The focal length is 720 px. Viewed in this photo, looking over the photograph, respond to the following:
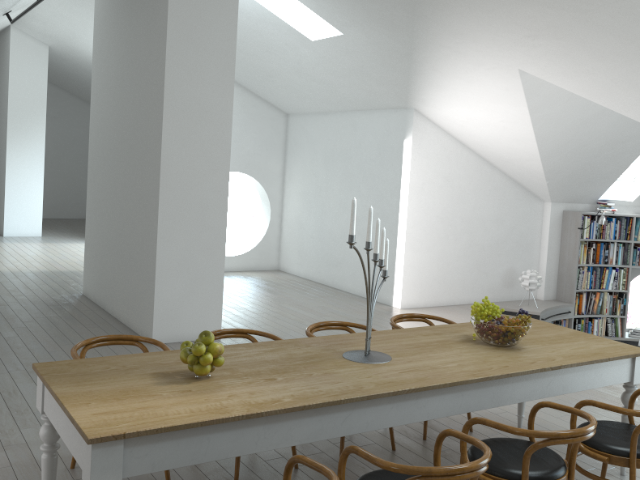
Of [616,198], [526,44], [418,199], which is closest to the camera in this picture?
[526,44]

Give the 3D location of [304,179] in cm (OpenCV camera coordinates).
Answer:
(-25, -97, 1149)

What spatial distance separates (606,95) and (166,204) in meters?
4.29

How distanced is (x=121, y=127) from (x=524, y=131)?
15.0 feet

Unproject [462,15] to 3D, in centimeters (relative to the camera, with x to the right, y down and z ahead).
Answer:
(128, -201, 631)

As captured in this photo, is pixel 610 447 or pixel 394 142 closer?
pixel 610 447

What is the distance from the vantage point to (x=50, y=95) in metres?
18.5

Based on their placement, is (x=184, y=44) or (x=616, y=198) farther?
(x=616, y=198)

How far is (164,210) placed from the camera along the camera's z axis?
688 cm

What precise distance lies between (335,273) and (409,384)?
7312 mm

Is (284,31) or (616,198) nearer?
(284,31)

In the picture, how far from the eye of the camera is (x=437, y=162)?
942cm

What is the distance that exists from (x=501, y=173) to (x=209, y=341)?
753 centimetres

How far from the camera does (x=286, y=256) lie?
39.3ft

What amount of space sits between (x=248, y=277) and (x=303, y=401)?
8239 millimetres

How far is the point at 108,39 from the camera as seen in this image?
8.35m

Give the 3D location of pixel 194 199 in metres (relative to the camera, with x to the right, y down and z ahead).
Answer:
(-1.22, -0.39, 7.02)

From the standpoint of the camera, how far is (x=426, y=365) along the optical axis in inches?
148

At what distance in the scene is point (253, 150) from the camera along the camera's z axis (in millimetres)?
11704

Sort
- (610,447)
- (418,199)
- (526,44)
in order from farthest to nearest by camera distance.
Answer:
(418,199) → (526,44) → (610,447)

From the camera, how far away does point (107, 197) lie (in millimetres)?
8321

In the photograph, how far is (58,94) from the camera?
1860cm

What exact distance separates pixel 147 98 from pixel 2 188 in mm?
8873
